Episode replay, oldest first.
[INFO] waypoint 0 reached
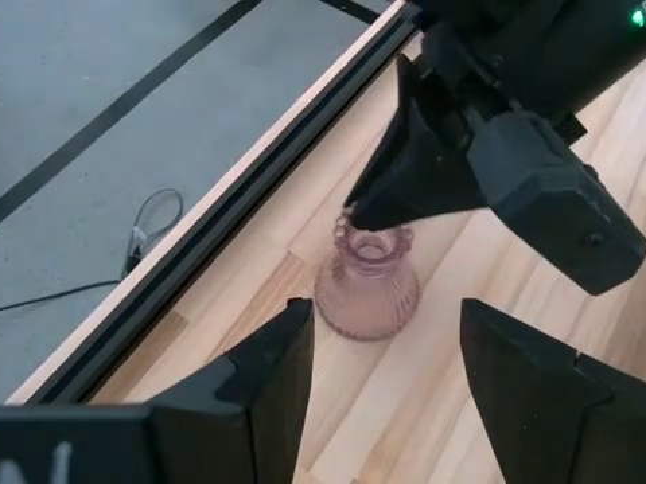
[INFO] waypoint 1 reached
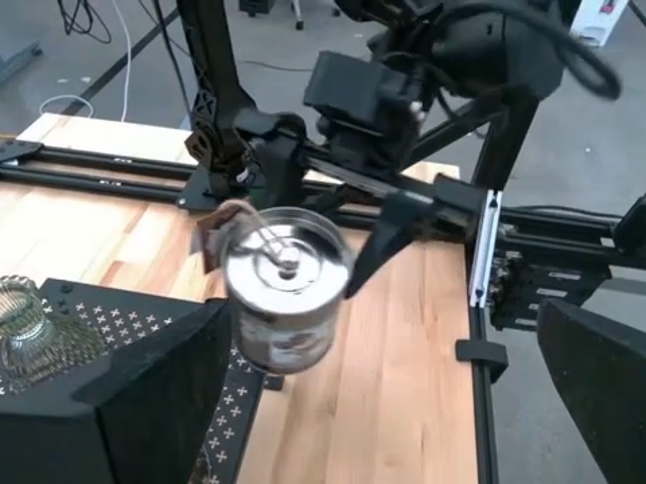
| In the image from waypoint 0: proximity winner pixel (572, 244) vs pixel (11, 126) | Pixel (572, 244). |
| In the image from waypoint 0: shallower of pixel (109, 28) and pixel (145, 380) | Pixel (145, 380). |
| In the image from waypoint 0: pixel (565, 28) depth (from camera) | 13.2 centimetres. |
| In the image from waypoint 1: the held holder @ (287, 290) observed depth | 24.6 centimetres. |
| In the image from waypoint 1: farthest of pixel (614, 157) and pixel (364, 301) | Pixel (614, 157). |
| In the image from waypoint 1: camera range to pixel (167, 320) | 38.1 centimetres. |
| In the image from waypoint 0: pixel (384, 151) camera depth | 20.1 centimetres. |
